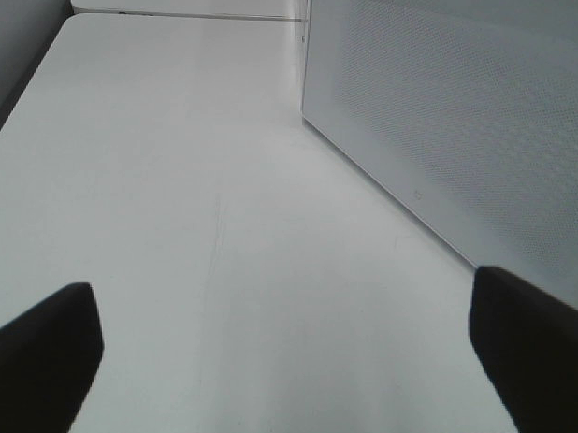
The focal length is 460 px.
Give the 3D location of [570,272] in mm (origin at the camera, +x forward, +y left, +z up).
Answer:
(333, -199, -39)

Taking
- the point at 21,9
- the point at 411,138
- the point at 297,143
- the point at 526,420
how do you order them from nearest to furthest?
1. the point at 526,420
2. the point at 411,138
3. the point at 297,143
4. the point at 21,9

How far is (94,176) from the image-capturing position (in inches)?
18.79

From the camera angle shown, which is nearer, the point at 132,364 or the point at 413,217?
the point at 132,364

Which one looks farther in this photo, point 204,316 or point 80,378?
point 204,316

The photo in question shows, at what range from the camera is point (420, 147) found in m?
0.398

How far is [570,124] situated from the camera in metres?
0.285

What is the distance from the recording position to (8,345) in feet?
0.290

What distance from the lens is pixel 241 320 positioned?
0.382 m

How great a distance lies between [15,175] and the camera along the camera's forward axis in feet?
1.561

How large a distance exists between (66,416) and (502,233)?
13.47 inches

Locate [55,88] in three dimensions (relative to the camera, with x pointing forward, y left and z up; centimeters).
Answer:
(56.6, 28.7, 15.8)

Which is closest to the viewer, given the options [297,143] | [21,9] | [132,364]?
[132,364]

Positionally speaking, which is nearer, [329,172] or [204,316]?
[204,316]

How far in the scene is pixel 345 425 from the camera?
33.5 centimetres

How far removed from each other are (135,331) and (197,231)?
0.347 feet

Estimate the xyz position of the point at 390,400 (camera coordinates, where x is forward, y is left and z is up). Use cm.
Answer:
(34.7, -7.4, -13.4)

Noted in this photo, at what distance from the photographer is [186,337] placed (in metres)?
0.373

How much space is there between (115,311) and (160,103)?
27.3 centimetres

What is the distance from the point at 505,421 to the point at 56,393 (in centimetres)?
33.2

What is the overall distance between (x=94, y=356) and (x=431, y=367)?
302 millimetres

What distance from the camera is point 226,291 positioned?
0.399 metres

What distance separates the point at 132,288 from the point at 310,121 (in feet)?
0.866
